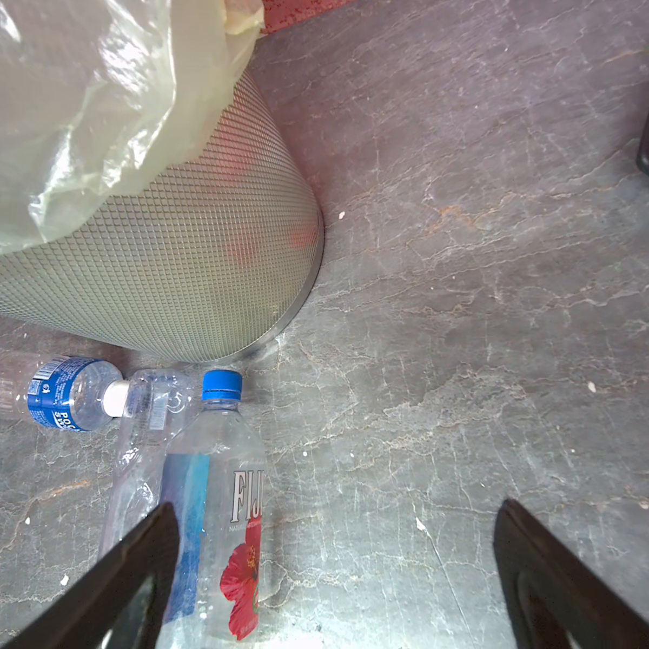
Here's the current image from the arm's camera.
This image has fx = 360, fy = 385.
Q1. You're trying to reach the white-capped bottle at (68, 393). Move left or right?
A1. To line up with the white-capped bottle at (68, 393), the gripper must shift left.

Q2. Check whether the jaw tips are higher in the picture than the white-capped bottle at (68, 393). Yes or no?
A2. No.

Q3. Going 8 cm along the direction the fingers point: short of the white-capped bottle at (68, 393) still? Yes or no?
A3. Yes

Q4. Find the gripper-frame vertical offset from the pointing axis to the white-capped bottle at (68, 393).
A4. The up/down offset of the white-capped bottle at (68, 393) from the tool axis, in gripper coordinates, is 10.9 cm down.

